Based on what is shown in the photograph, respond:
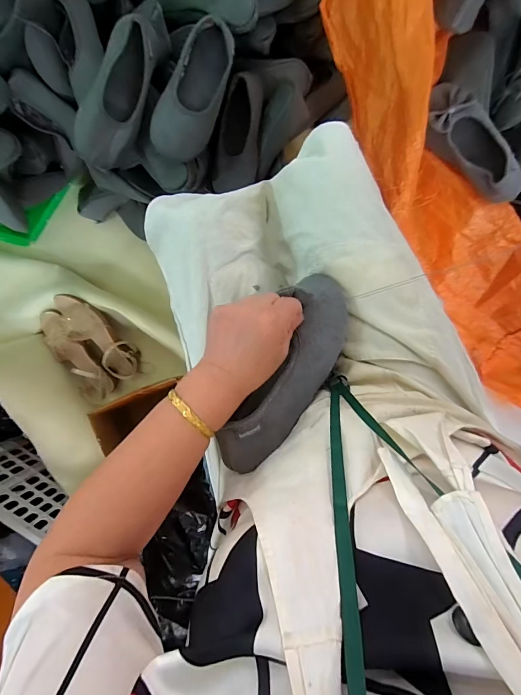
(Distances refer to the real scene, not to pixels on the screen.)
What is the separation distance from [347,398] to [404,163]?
0.47 m

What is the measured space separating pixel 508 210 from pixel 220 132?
582mm

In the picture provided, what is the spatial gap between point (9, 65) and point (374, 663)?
947mm

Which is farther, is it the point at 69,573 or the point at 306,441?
the point at 306,441

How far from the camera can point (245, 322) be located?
321 millimetres

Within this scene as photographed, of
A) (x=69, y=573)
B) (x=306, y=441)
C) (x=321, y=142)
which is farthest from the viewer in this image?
(x=321, y=142)

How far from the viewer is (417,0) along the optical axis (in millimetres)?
516

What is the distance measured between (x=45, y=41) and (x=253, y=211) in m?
0.52

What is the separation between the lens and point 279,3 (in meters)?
0.64

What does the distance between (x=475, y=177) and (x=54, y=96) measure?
78.7cm

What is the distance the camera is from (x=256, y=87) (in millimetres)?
686

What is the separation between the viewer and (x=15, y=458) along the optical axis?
85.3 cm

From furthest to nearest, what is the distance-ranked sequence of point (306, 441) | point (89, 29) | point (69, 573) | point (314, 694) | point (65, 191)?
point (65, 191) → point (89, 29) → point (306, 441) → point (69, 573) → point (314, 694)

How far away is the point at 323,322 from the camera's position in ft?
1.28

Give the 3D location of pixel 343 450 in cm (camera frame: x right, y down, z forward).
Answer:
(6.8, 8.4, 28.8)

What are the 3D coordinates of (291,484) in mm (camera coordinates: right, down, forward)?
(25, 107, 277)

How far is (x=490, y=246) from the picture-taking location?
70.0 cm

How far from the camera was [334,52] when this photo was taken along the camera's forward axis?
59.7 centimetres

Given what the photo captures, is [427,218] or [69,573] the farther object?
[427,218]

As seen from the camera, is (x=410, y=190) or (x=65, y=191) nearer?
(x=410, y=190)

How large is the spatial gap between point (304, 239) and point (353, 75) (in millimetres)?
396

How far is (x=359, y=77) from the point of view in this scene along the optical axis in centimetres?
60.1

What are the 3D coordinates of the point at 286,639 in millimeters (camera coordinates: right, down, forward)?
(13, 140, 169)
